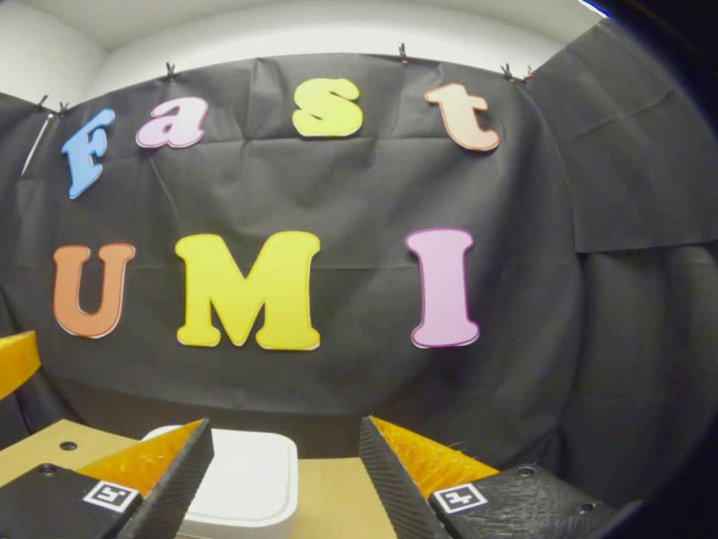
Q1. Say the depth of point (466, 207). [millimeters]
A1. about 713 mm

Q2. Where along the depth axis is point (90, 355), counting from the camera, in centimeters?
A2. about 55.4 cm

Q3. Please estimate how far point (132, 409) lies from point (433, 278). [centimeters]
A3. about 85.9 cm

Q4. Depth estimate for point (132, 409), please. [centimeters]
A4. about 56.0 cm

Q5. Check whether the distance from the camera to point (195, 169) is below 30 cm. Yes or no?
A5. no

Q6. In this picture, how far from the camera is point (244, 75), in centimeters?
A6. about 73.9 cm

